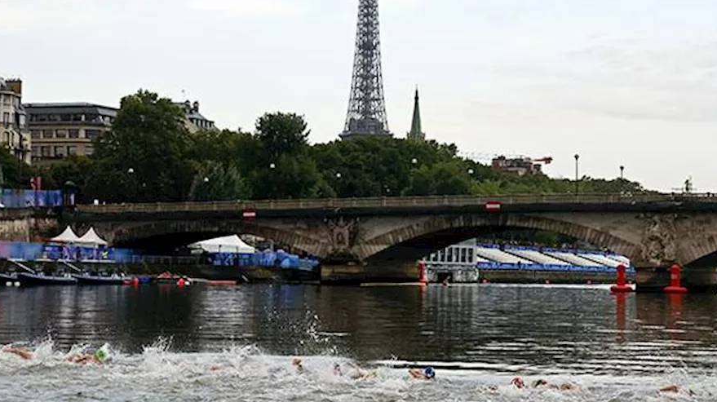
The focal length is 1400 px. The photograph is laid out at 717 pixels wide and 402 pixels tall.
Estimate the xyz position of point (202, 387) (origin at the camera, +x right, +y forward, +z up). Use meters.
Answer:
(-3.86, 34.97, -4.64)

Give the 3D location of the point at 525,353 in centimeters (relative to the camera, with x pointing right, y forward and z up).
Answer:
(567, 4741, -517)

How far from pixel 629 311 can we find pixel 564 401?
47.1 metres

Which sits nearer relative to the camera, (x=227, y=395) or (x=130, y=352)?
(x=227, y=395)

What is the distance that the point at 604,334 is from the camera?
5798cm

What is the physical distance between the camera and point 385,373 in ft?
123

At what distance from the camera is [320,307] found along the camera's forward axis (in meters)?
78.1

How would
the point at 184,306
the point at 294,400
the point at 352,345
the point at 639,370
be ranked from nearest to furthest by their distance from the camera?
the point at 294,400
the point at 639,370
the point at 352,345
the point at 184,306

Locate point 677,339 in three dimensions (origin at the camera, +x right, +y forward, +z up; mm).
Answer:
(12620, 55185, -5492)

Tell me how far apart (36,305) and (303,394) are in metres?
41.9

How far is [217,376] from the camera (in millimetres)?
36876

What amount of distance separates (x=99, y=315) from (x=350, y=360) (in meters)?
27.0

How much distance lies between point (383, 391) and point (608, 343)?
20.3m

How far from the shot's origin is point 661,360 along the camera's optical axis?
45.2m

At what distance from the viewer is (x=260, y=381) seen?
36061mm

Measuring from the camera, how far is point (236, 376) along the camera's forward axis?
37.0 meters

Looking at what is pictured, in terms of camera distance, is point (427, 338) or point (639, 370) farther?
point (427, 338)

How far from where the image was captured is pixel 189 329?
57148 mm

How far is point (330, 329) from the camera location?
58894 millimetres

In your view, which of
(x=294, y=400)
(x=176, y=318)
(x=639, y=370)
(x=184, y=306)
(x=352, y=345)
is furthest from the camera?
(x=184, y=306)

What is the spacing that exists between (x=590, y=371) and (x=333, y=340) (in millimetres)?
13706

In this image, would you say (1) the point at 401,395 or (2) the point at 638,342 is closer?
(1) the point at 401,395

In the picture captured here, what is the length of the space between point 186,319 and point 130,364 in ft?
79.5
